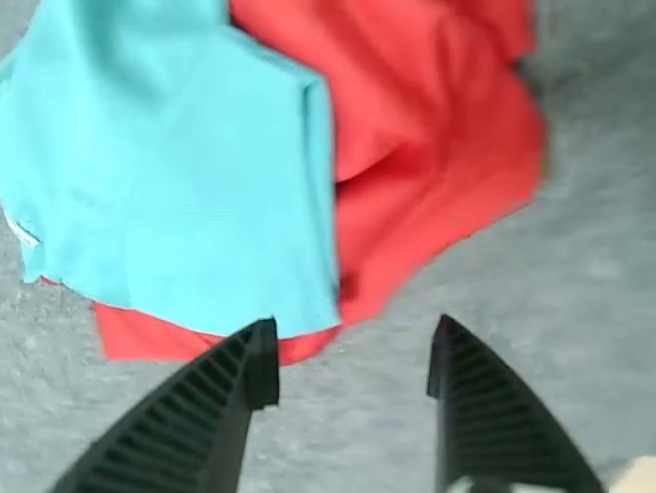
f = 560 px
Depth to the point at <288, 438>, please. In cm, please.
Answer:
28.6 centimetres
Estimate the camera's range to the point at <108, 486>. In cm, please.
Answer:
8.1 centimetres
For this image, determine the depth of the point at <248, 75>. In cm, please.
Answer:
20.0 centimetres
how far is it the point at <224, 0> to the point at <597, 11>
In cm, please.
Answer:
14.3 centimetres
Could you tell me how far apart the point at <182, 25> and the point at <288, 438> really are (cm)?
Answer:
20.0 centimetres
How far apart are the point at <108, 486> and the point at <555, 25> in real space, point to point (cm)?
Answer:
22.3 centimetres
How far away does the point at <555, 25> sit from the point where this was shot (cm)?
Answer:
22.3 centimetres
